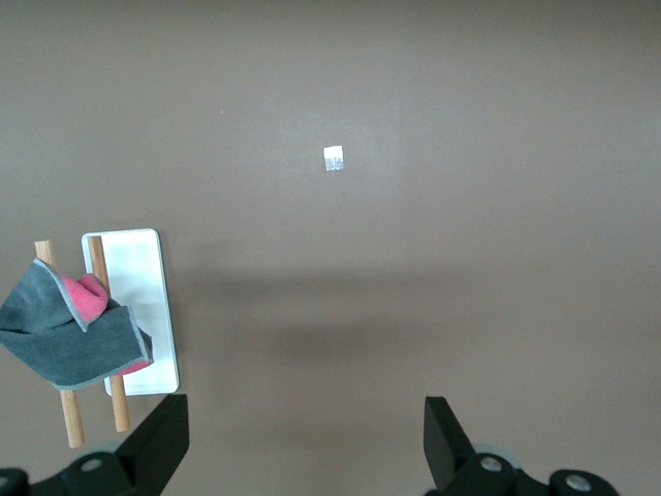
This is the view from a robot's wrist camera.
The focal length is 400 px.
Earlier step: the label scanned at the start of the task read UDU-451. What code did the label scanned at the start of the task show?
UDU-451
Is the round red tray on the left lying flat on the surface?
The tray on the left is white and rectangular, not round and red.
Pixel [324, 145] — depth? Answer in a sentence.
I'd say 538mm.
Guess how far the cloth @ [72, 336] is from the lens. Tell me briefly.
Approximately 428mm.
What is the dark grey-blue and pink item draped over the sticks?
A cloth
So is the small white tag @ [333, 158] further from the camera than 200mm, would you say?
Yep
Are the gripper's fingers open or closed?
Open
